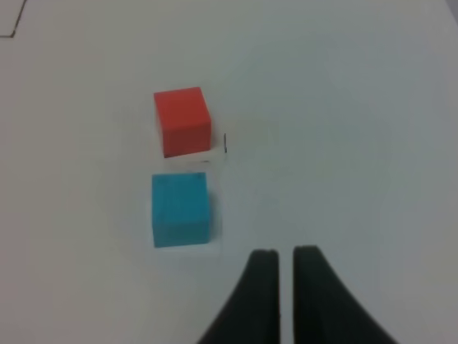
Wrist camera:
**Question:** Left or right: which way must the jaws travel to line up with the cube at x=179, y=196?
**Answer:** Left, as far as I can tell.

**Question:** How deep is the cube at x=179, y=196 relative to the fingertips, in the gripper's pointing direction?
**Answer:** Something like 8.8 in.

